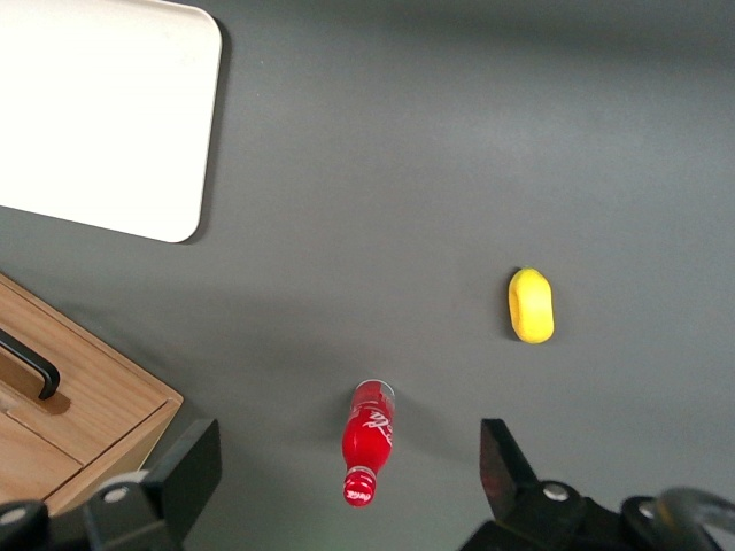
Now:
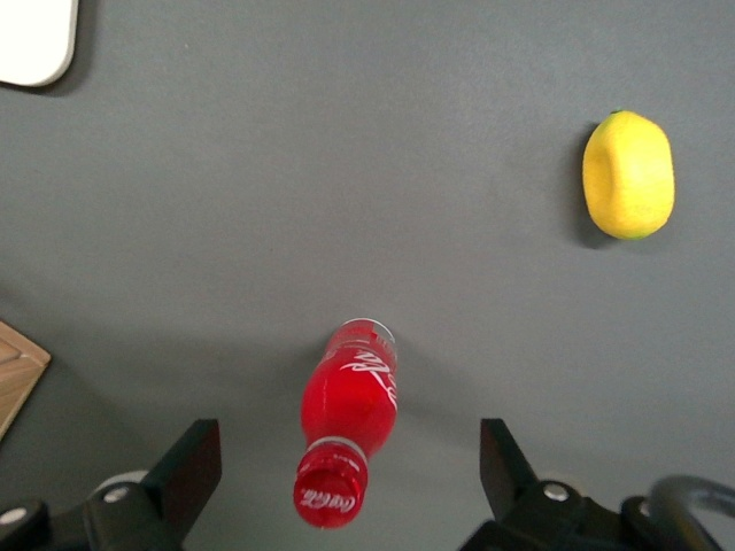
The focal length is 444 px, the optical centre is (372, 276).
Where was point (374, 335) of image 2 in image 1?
[381, 395]
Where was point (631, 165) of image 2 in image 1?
[528, 306]
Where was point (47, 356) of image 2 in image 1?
[181, 397]
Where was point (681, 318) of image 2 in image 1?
[570, 382]
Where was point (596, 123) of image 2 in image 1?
[516, 268]
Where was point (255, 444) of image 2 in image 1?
[308, 452]
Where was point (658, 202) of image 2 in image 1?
[544, 327]
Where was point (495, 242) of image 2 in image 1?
[455, 336]
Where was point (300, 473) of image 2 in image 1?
[346, 483]
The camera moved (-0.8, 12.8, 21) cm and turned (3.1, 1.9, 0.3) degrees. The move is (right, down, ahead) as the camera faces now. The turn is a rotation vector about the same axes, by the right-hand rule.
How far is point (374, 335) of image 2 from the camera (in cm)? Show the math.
In image 1: (381, 395)
Lens distortion: small
With the camera's turn undone = (381, 395) rotated by (-3.1, -1.9, -0.3) degrees = (367, 421)
Shift in y = 421 - 335 = 86 px
Pixels from centre = 421 - 276 = 145 px
Depth = (focal length * move down - pixels from centre * move ahead) / shift = (444 * 12.8 - 145 * 21) / 86 = (5683.2 - 3045) / 86 = 2638.2 / 86 = 30.7 cm
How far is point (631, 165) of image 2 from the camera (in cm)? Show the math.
In image 1: (528, 306)
Lens distortion: small
With the camera's turn undone = (528, 306) rotated by (-3.1, -1.9, -0.3) degrees = (513, 329)
Shift in y = 329 - 165 = 164 px
Pixels from centre = 329 - 276 = 53 px
Depth = (focal length * move down - pixels from centre * move ahead) / shift = (444 * 12.8 - 53 * 21) / 164 = (5683.2 - 1113) / 164 = 4570.2 / 164 = 27.9 cm
